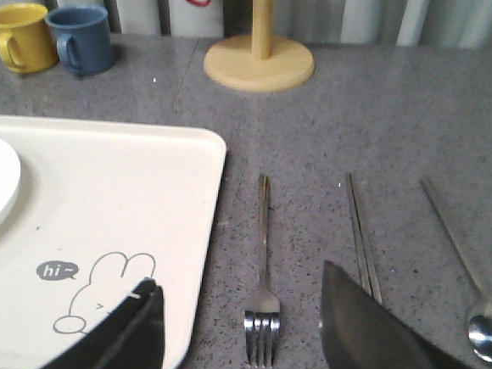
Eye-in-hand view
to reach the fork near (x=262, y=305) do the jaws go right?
Yes.
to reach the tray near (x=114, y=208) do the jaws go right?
No.
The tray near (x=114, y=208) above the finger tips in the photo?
Yes.
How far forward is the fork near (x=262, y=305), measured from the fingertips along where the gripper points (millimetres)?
151mm.
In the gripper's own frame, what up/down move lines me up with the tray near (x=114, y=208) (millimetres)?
Down by 70mm.
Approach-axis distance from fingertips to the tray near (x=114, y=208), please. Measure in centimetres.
24.0cm.
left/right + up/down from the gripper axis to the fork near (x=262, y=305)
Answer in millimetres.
Right by 14mm, then down by 107mm.
